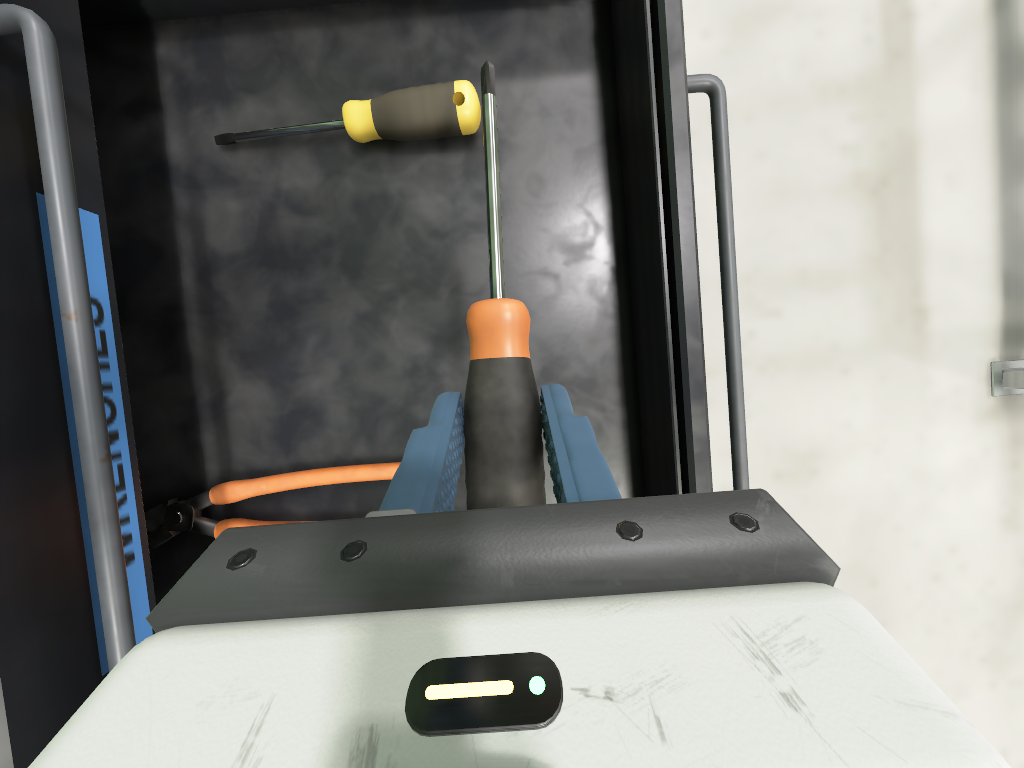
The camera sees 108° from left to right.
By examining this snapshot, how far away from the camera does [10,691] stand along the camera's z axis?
168 mm

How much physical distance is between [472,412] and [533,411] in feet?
0.08

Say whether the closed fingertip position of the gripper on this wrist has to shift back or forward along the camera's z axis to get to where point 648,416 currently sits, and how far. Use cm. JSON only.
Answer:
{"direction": "forward", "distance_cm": 12.7}

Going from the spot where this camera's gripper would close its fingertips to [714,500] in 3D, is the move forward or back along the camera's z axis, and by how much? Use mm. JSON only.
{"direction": "back", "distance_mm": 91}

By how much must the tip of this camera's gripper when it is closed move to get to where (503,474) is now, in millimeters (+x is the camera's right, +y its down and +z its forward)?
(1, 24, -23)

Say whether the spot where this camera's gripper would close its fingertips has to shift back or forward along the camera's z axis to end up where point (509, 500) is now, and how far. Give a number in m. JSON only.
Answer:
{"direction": "back", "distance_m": 0.023}

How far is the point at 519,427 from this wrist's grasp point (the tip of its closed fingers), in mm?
24

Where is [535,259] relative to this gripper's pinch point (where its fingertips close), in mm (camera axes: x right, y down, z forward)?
(23, -113, 143)

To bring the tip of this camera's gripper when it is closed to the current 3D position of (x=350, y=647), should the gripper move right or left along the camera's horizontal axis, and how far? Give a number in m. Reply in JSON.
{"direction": "left", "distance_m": 0.018}

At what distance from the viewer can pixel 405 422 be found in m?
0.31

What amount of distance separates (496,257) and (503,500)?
0.320 feet

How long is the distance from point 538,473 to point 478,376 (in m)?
0.04

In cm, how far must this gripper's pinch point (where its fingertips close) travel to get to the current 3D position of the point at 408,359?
17.2

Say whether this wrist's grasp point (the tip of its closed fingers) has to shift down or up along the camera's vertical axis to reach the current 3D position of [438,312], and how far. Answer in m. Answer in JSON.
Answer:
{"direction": "up", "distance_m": 0.070}

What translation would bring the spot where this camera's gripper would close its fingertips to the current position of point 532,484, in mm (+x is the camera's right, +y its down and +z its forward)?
(12, 28, -21)

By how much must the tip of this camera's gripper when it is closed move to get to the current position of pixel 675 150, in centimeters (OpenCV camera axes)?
(10.4, -15.4, 6.5)

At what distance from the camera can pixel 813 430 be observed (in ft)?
3.19

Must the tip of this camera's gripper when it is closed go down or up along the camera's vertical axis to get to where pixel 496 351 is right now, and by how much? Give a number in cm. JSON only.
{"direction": "up", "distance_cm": 2.3}

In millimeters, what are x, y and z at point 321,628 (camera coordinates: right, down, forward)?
(-28, 36, 55)

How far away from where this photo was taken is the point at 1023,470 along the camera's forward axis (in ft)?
3.19
